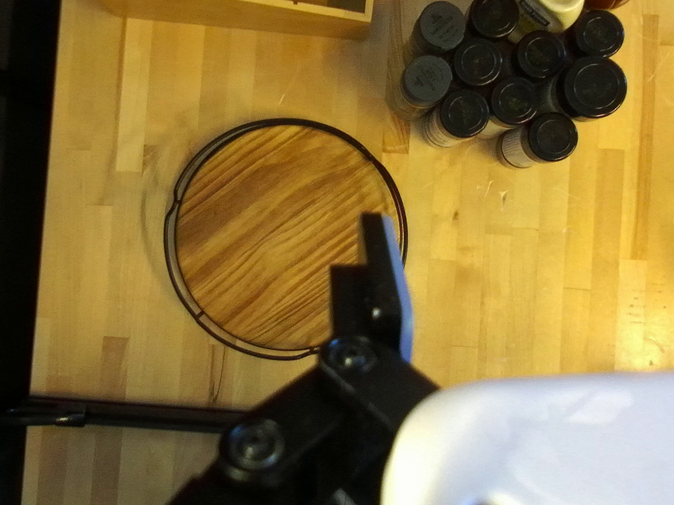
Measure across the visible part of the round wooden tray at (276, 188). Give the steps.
Physical span ~ 24.5 cm
Opposite edges: (195, 318), (357, 142)
Apparent span = sqrt((357 - 195)**2 + (318 - 142)**2) = 239 px
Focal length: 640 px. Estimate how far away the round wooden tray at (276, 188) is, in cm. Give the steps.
Distance from the camera = focal length * physical span / apparent span = 640 * 24.5 / 239 = 65.6 cm
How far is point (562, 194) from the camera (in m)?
0.667
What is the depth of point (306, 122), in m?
0.652
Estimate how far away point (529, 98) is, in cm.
56.4
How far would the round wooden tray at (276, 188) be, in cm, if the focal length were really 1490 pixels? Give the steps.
Distance from the camera = focal length * physical span / apparent span = 1490 * 24.5 / 239 = 152.7 cm
